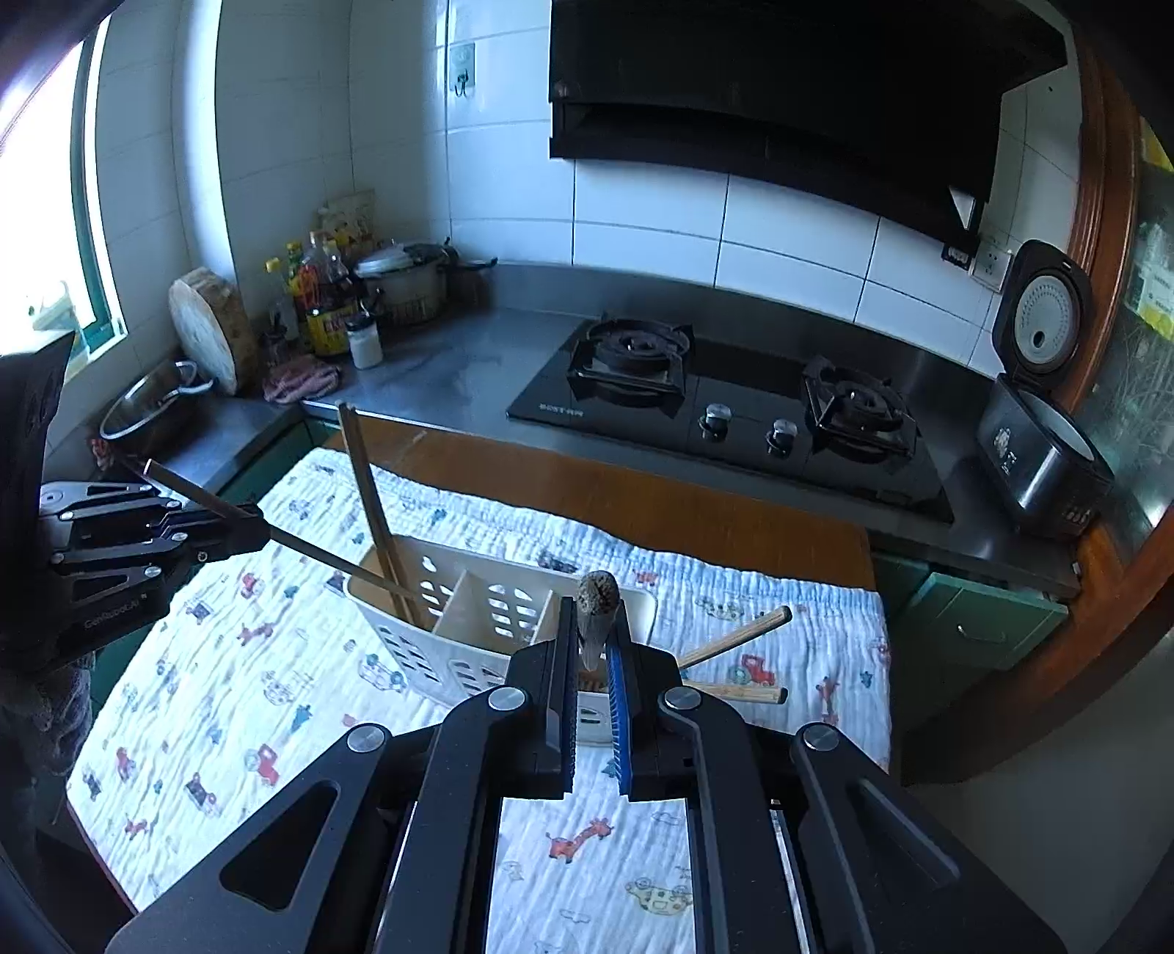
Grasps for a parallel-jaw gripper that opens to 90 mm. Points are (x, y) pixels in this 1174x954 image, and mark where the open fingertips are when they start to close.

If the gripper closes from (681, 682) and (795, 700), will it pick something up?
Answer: No

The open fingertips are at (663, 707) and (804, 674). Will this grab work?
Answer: No

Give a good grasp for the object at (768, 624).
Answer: [[732, 674], [734, 621]]

